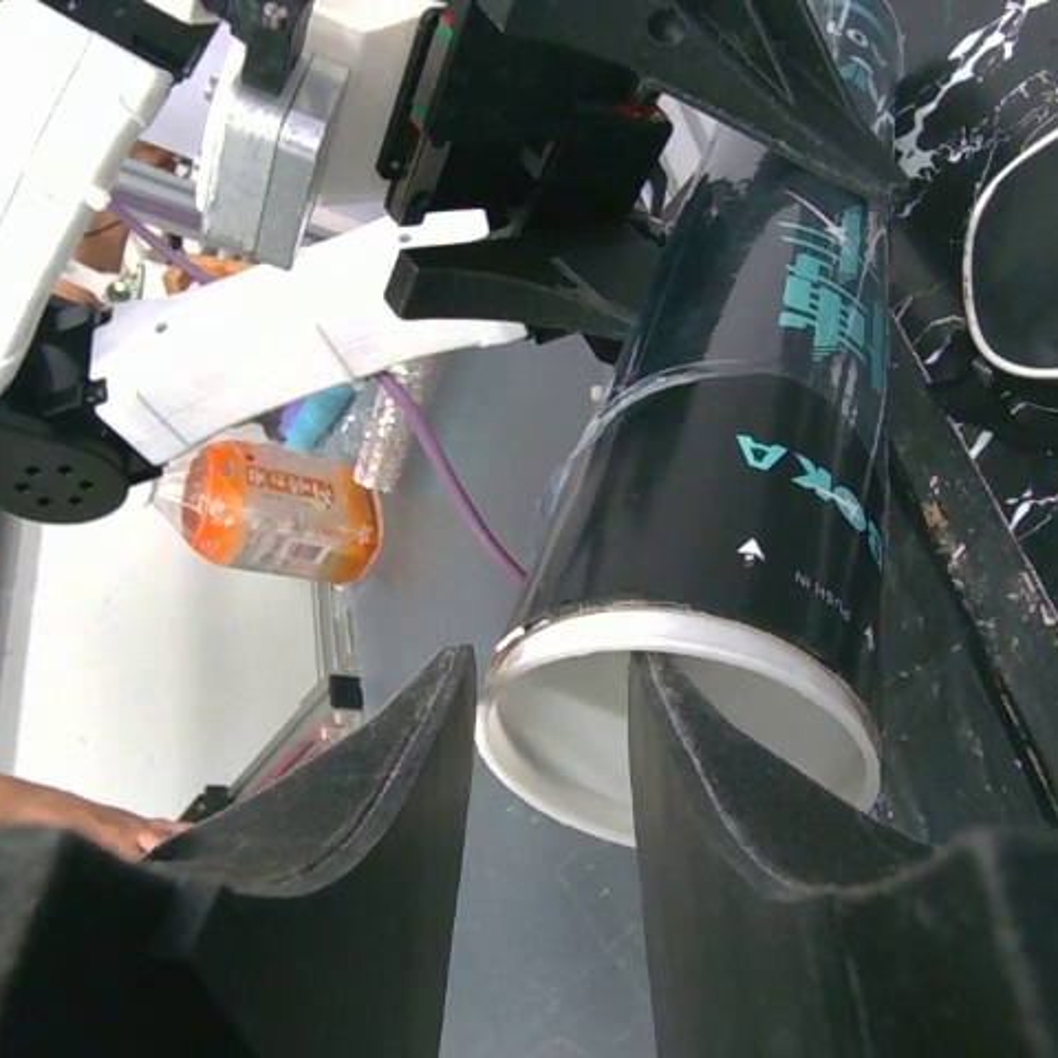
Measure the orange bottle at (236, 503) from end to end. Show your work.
Real size ≈ 17.7 cm
Edge pixels: (155, 491), (380, 526)
Size in the image = √((380 - 155)² + (526 - 491)²) = 228 px
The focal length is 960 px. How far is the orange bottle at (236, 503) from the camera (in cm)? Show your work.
Distance = focal length × real size / size in the image = 960 × 17.7 / 228 = 74.5 cm
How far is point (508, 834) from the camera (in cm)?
58.6
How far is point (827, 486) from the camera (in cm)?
16.5
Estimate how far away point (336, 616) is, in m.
0.864
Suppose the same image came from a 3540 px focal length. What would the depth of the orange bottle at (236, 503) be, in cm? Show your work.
Distance = focal length × real size / size in the image = 3540 × 17.7 / 228 = 274.8 cm
